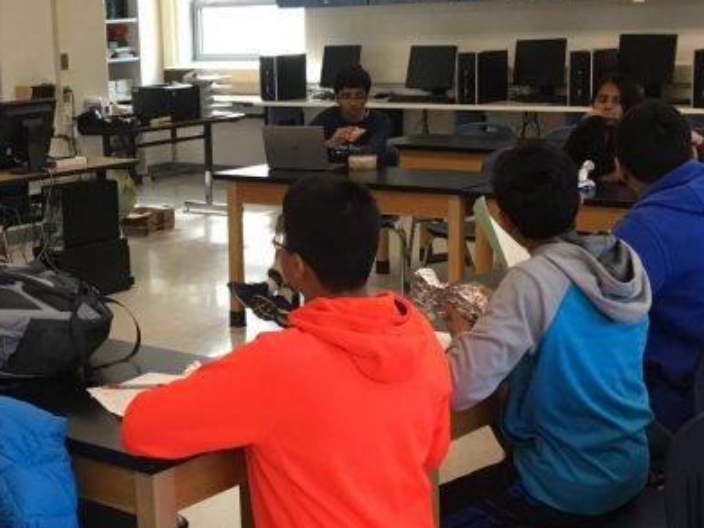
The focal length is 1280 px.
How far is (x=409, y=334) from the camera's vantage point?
207cm

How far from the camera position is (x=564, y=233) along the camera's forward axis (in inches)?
103

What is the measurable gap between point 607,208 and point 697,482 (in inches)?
108

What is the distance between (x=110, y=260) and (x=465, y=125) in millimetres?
3510

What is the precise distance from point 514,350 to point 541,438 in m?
0.21

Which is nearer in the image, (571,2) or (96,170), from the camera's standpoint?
(96,170)

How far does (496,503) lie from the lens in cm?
261

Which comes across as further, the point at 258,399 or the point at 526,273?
the point at 526,273

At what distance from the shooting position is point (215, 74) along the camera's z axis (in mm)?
11433

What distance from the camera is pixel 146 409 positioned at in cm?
201

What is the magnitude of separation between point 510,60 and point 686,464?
7744mm

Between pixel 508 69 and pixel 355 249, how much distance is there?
25.2 ft

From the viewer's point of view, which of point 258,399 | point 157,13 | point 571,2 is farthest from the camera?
point 157,13

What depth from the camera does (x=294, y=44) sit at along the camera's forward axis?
440 inches

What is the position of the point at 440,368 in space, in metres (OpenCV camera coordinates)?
(0.14, 0.17, 2.17)

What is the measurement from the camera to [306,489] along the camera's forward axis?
202 cm

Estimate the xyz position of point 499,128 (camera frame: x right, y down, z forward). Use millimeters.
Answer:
(811, -752, 7311)

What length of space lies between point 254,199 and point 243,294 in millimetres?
3455

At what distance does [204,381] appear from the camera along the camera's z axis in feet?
6.55

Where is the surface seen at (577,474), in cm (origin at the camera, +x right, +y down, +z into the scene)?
(42, 40, 251)

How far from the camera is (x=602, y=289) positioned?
2.50m

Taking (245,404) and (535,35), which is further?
(535,35)

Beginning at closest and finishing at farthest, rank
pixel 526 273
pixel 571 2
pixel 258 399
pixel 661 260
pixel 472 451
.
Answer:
1. pixel 258 399
2. pixel 526 273
3. pixel 661 260
4. pixel 472 451
5. pixel 571 2
